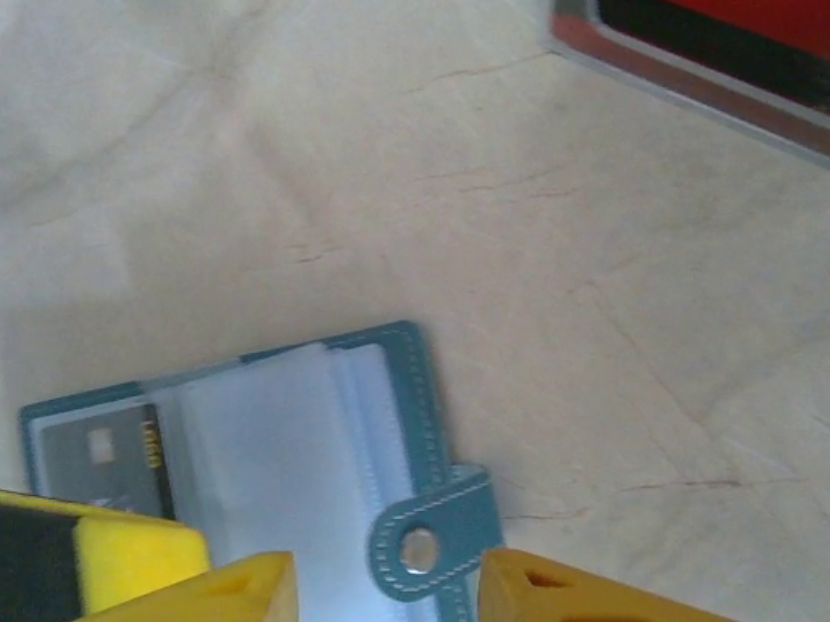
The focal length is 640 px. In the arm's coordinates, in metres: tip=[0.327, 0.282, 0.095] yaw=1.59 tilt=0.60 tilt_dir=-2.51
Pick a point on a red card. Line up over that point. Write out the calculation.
Red card: pixel (748, 15)
Going straight down, the gripper lands at: (494, 487)
Gap right in the picture ≈ 0.058 m
Gap up in the picture ≈ 0.100 m
Picture right, in the arm's axes = (cos(yaw), sin(yaw)) = (cos(1.59), sin(1.59)) = (-0.019, 1.000)
Picture up, in the arm's axes = (-sin(yaw), cos(yaw)) = (-1.000, -0.019)
Move = gap right × picture right + gap up × picture up = 0.058 × (-0.019, 1.000) + 0.100 × (-1.000, -0.019) = (-0.101, 0.056) m
Target = tip + move = (0.327, 0.282) + (-0.101, 0.056) = (0.226, 0.338) m
Length of the move = √((-0.101)² + 0.056²) = 0.115 m
Already lined up (within 0.02 m)? 0.115 ≥ 0.02, so no
